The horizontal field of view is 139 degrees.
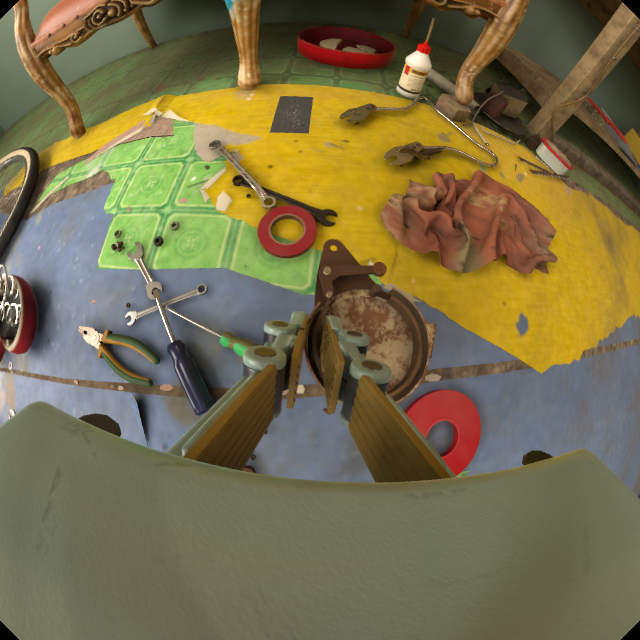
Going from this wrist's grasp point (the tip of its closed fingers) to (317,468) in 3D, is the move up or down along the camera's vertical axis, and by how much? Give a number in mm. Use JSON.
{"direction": "down", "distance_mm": 178}

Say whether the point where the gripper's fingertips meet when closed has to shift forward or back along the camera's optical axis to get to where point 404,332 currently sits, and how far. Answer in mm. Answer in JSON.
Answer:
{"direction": "forward", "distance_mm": 41}

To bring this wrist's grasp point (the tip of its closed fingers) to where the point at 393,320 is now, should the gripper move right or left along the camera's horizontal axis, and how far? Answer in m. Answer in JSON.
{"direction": "right", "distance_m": 0.073}

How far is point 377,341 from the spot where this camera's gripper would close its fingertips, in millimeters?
71

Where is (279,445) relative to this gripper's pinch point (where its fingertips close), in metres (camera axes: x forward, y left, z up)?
(0.113, 0.048, -0.146)

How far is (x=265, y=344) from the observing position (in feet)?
0.52

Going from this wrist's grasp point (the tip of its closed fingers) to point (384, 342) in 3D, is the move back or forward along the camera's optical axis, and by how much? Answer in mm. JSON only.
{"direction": "forward", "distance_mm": 40}

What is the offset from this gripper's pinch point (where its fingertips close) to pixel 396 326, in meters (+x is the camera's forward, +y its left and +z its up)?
(0.042, -0.076, 0.010)

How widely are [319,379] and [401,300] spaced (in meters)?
0.10

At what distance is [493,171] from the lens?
1.466 feet

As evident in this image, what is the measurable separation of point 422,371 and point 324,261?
135 millimetres

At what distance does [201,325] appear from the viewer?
0.32 meters

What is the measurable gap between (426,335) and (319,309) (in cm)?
9.9

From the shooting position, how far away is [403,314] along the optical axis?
23.5 cm

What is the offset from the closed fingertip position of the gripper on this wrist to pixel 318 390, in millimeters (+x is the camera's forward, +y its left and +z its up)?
(132, -2, -74)

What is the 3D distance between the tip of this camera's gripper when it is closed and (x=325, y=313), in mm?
31

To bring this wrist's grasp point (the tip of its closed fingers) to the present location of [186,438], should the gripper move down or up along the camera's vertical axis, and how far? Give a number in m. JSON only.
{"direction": "down", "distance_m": 0.021}

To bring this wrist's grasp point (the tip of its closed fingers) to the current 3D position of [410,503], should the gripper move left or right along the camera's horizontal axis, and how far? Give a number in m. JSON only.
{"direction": "right", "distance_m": 0.016}

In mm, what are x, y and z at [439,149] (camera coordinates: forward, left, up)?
(418, -240, 343)

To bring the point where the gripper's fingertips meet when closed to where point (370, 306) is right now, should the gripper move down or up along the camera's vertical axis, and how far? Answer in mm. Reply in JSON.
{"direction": "up", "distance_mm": 29}
